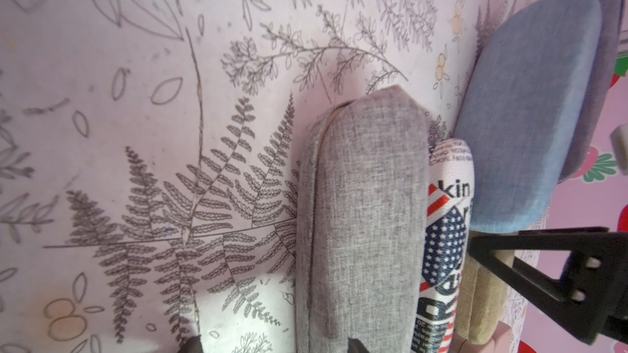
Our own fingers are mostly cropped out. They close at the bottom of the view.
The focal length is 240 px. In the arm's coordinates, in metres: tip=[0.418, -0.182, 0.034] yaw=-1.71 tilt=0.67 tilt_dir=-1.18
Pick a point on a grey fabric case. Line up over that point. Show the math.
Grey fabric case: pixel (363, 186)
Going straight down, the gripper lands at: (255, 319)
Error right in the picture ≈ 0.031 m
Error up in the picture ≈ 0.059 m
Picture right, in the arm's axes = (cos(yaw), sin(yaw)) = (cos(-1.71), sin(-1.71)) = (-0.139, -0.990)
Picture up, in the arm's axes = (-sin(yaw), cos(yaw)) = (0.990, -0.139)
Move = error right × picture right + error up × picture up = 0.031 × (-0.139, -0.990) + 0.059 × (0.990, -0.139) = (0.054, -0.039) m
New position = tip + move = (0.418, -0.182) + (0.054, -0.039) = (0.472, -0.221) m
Length of the move = √(0.054² + (-0.039)²) = 0.067 m
Lined up before moving (within 0.02 m)? 0.067 ≥ 0.02, so no
